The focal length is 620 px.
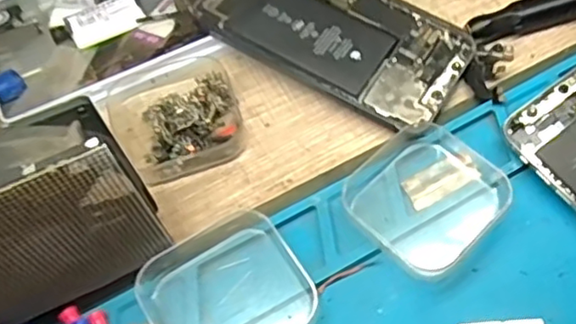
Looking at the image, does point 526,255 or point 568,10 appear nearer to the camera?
point 526,255

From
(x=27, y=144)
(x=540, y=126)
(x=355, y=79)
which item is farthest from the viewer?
(x=355, y=79)

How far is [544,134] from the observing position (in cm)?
28.7

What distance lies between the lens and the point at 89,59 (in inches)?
14.54

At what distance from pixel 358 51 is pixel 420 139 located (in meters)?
0.062

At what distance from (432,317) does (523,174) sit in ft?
0.275

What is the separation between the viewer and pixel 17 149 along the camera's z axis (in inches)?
9.02

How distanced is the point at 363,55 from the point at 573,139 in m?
0.116

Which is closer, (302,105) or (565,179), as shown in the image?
(565,179)

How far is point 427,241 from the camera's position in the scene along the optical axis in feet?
0.873

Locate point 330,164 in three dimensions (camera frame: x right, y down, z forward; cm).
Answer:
(2.2, 0.1, 31.2)

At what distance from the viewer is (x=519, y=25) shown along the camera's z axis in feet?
1.067

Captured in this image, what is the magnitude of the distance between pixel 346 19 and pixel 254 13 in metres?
0.050

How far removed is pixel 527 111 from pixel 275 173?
0.423ft

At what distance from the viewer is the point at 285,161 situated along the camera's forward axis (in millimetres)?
318

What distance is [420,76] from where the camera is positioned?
1.054 feet

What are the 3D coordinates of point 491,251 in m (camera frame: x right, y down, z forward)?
(0.092, 0.040, 0.268)

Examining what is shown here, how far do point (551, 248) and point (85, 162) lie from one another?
195 mm

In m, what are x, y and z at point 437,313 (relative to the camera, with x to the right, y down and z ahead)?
(0.064, 0.065, 0.257)

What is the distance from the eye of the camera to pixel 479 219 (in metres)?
0.267

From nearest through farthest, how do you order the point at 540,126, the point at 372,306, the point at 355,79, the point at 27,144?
the point at 27,144
the point at 372,306
the point at 540,126
the point at 355,79

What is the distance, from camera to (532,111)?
291 millimetres

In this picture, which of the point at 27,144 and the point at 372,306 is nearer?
the point at 27,144
